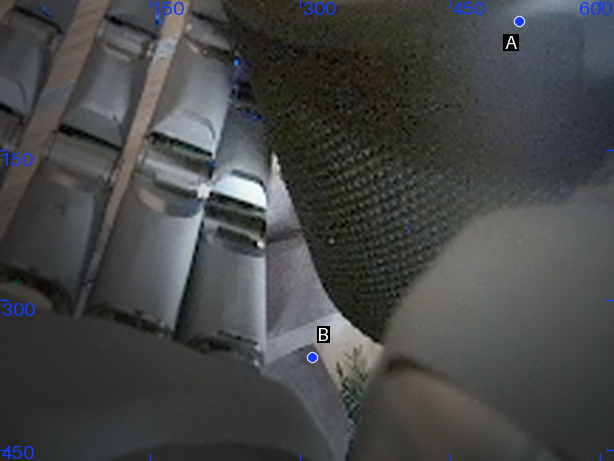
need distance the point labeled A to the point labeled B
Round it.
50 cm.

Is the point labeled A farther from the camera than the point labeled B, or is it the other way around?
The point labeled B.

